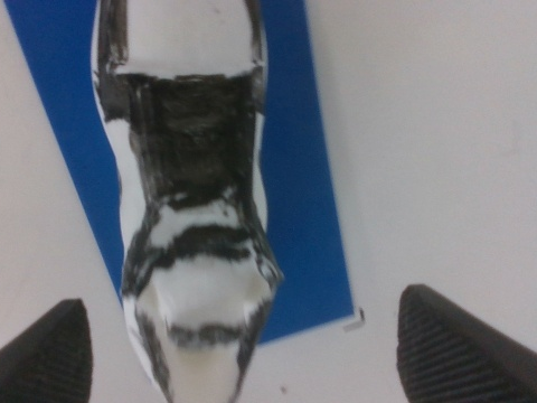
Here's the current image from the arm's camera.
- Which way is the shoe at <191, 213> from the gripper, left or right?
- Left.
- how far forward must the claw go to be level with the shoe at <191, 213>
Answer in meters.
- Approximately 0.03 m.
